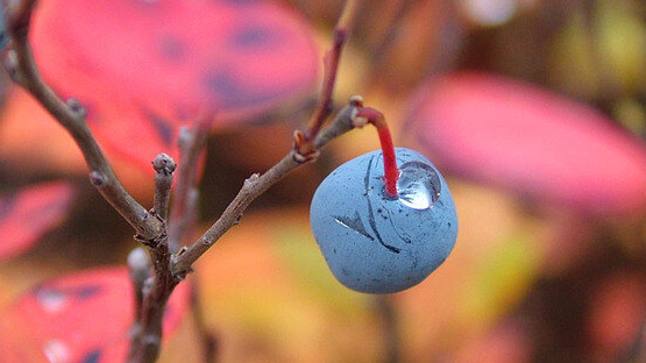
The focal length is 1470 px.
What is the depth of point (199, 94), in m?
0.058
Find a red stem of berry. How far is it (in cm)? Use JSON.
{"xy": [385, 149], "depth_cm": 8.0}
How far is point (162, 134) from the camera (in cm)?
9.0
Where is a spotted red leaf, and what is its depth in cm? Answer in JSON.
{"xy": [162, 44], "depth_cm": 6.0}
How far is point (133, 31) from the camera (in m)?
0.060
